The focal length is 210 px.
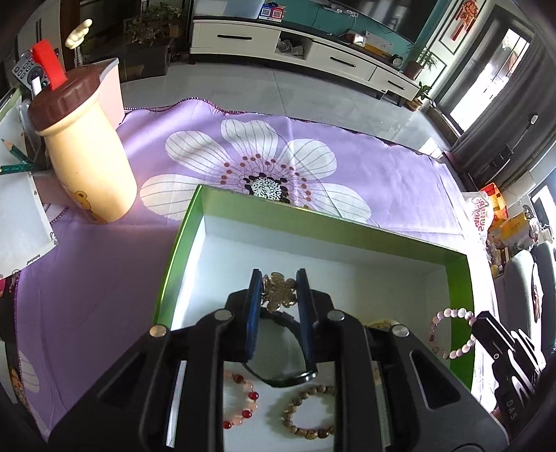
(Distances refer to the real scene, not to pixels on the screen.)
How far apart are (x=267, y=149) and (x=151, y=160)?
0.474 feet

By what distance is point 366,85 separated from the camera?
1480mm

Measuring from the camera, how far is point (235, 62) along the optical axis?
1244 mm

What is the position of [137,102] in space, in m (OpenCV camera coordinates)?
(-0.798, -0.665, 0.876)

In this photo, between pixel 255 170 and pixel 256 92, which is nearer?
pixel 255 170

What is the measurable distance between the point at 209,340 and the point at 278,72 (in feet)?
5.71

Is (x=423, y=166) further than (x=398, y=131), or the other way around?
(x=398, y=131)

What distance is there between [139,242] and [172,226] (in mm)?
37

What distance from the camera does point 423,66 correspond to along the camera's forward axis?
136.5 cm

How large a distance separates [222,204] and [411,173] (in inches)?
14.08

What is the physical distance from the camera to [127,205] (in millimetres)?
172

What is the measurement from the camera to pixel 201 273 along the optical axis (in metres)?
0.17

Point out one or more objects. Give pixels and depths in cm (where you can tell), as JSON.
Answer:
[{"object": "gold flower brooch", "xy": [278, 290], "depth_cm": 12.2}, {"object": "black watch", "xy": [288, 369], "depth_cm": 14.7}, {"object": "brown lid", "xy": [65, 98]}, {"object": "brown bead bracelet", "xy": [309, 410]}, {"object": "green box", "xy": [195, 211], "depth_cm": 12.6}]

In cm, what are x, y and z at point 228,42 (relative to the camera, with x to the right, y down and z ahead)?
(-34.1, -121.9, 106.3)

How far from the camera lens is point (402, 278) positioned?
0.21 metres

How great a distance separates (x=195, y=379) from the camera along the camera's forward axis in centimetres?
4.6

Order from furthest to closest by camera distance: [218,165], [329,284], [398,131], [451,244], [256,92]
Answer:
[398,131] > [256,92] > [451,244] > [218,165] > [329,284]

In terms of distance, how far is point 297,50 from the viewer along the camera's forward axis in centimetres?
124.2
